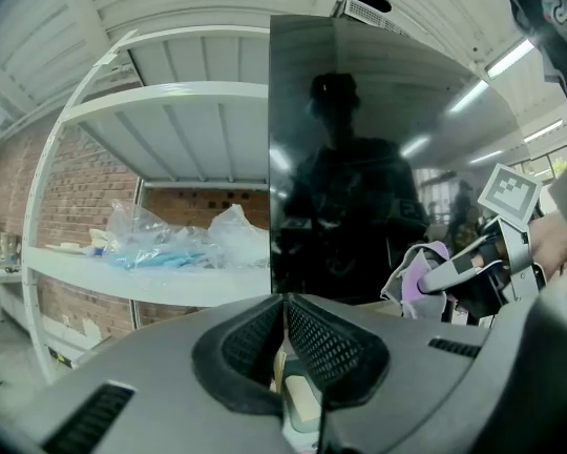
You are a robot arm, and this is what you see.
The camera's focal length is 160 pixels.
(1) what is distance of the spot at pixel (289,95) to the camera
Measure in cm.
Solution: 21.2
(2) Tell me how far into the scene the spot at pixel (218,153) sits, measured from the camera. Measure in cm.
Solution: 58.1
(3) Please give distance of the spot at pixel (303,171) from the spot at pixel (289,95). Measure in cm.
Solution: 14.3
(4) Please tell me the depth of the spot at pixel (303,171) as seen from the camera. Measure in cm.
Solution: 20.9
